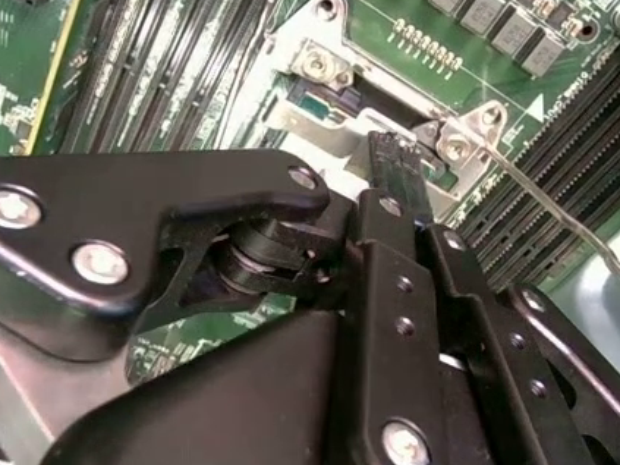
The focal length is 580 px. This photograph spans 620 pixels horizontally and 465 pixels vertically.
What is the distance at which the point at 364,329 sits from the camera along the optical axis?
0.083 m

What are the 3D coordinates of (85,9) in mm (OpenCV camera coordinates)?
(-50, -50, 137)

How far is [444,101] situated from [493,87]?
0.014m

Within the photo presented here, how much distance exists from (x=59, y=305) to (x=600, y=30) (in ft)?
0.501

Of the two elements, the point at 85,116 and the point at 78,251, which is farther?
the point at 85,116

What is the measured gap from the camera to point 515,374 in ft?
0.290

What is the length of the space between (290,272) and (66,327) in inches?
2.20

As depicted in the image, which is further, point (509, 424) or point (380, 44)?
point (380, 44)

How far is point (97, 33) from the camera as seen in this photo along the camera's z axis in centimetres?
16.0

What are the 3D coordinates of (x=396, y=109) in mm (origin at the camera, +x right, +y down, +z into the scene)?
(25, -35, 169)

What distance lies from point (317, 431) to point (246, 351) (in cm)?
1.5

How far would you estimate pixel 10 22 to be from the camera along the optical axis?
0.165 m

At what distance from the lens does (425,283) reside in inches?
4.09

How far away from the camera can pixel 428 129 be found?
172mm

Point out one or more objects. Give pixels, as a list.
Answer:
- socket lever (565, 213)

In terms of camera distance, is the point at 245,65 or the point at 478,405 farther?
the point at 245,65

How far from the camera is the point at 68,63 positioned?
144mm

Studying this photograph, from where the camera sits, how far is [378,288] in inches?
3.68
